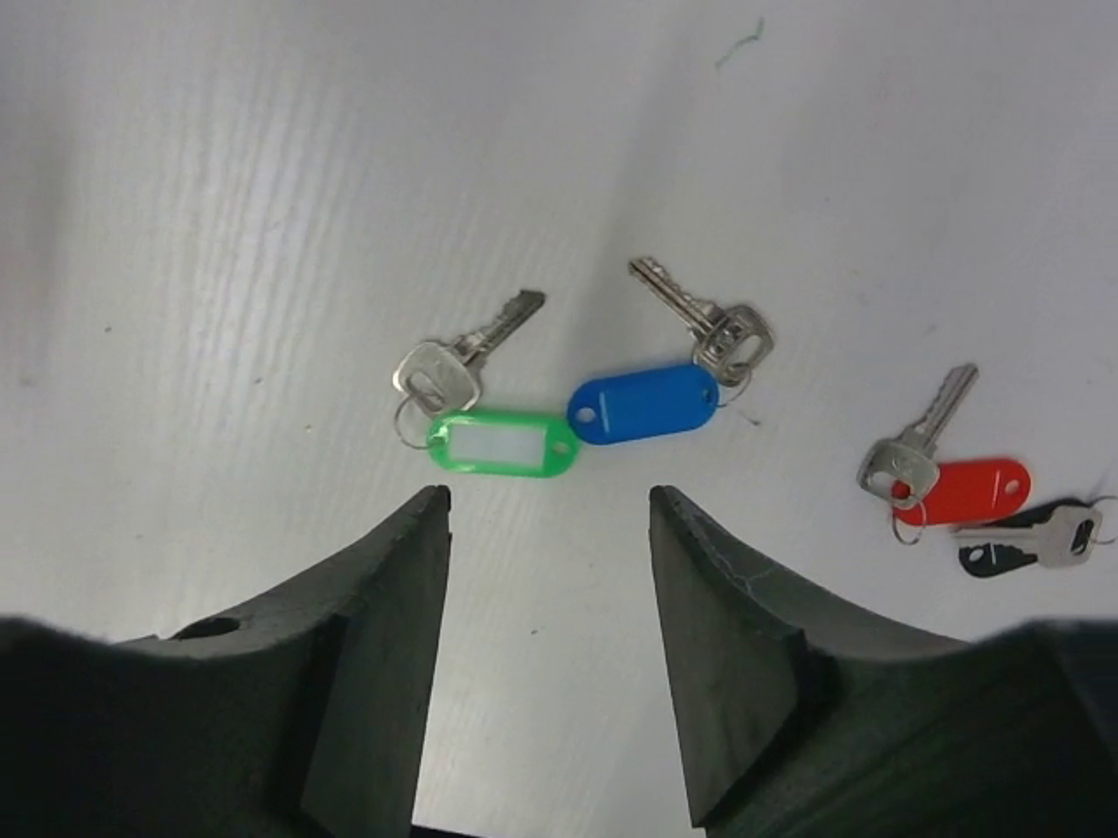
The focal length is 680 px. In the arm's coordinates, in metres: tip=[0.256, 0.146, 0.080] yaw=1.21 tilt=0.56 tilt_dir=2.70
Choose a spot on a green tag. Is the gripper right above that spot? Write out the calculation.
Green tag: at (510, 444)
Going straight down, the gripper lands at: (540, 401)
Gap right in the picture ≈ -0.010 m
Gap up in the picture ≈ -0.013 m
Picture right, in the arm's axes = (cos(yaw), sin(yaw)) = (cos(1.21), sin(1.21)) = (0.353, 0.936)
Picture up, in the arm's axes = (-sin(yaw), cos(yaw)) = (-0.936, 0.353)
Move = gap right × picture right + gap up × picture up = -0.010 × (0.353, 0.936) + (-0.013) × (-0.936, 0.353) = (0.009, -0.014) m
New position = tip + move = (0.256, 0.146) + (0.009, -0.014) = (0.265, 0.132) m
Length of the move = √(0.009² + (-0.014)²) = 0.017 m
Lined up (within 0.02 m)? 0.017 < 0.02, so yes
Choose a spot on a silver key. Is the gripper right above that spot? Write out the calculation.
Silver key: at (727, 332)
Going straight down, the gripper lands at: (540, 401)
Gap right in the picture ≈ 0.058 m
Gap up in the picture ≈ 0.022 m
Picture right, in the arm's axes = (cos(yaw), sin(yaw)) = (cos(1.21), sin(1.21)) = (0.353, 0.936)
Picture up, in the arm's axes = (-sin(yaw), cos(yaw)) = (-0.936, 0.353)
Move = gap right × picture right + gap up × picture up = 0.058 × (0.353, 0.936) + 0.022 × (-0.936, 0.353) = (0.000, 0.062) m
New position = tip + move = (0.256, 0.146) + (0.000, 0.062) = (0.256, 0.208) m
Length of the move = √(0.000² + 0.062²) = 0.062 m
Lined up (within 0.02 m)? 0.062 ≥ 0.02, so no
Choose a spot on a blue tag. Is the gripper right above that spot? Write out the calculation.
Blue tag: at (669, 400)
Going straight down, the gripper lands at: (540, 401)
Gap right in the picture ≈ 0.040 m
Gap up in the picture ≈ 0.001 m
Picture right, in the arm's axes = (cos(yaw), sin(yaw)) = (cos(1.21), sin(1.21)) = (0.353, 0.936)
Picture up, in the arm's axes = (-sin(yaw), cos(yaw)) = (-0.936, 0.353)
Move = gap right × picture right + gap up × picture up = 0.040 × (0.353, 0.936) + 0.001 × (-0.936, 0.353) = (0.013, 0.038) m
New position = tip + move = (0.256, 0.146) + (0.013, 0.038) = (0.269, 0.184) m
Length of the move = √(0.013² + 0.038²) = 0.040 m
Lined up (within 0.02 m)? 0.040 ≥ 0.02, so no
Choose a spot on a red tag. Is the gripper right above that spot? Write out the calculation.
Red tag: at (975, 489)
Going straight down, the gripper lands at: (540, 401)
Gap right in the picture ≈ 0.148 m
Gap up in the picture ≈ -0.034 m
Picture right, in the arm's axes = (cos(yaw), sin(yaw)) = (cos(1.21), sin(1.21)) = (0.353, 0.936)
Picture up, in the arm's axes = (-sin(yaw), cos(yaw)) = (-0.936, 0.353)
Move = gap right × picture right + gap up × picture up = 0.148 × (0.353, 0.936) + (-0.034) × (-0.936, 0.353) = (0.084, 0.127) m
New position = tip + move = (0.256, 0.146) + (0.084, 0.127) = (0.340, 0.273) m
Length of the move = √(0.084² + 0.127²) = 0.152 m
Lined up (within 0.02 m)? 0.152 ≥ 0.02, so no
